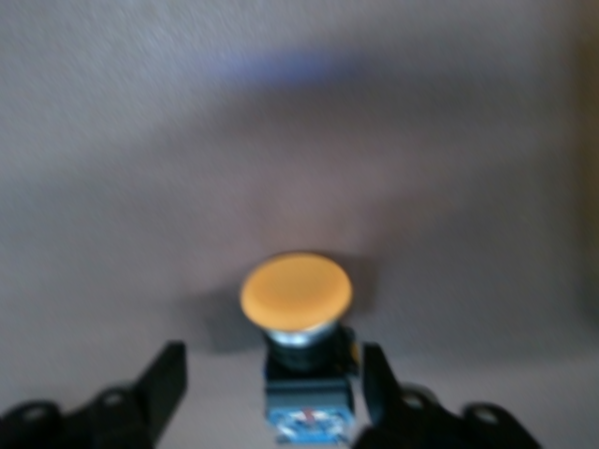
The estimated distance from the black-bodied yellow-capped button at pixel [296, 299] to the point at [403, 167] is 6.0 cm.
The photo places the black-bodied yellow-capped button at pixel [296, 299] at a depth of 12.8 cm.
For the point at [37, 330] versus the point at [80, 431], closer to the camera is the point at [80, 431].
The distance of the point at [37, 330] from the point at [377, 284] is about 15.7 cm.
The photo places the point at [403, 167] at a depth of 12.9 cm.
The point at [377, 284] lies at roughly 14.9 cm from the camera.
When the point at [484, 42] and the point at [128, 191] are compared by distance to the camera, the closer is the point at [484, 42].
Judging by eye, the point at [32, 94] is 12.3 cm from the camera.
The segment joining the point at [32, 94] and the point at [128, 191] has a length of 4.4 cm.
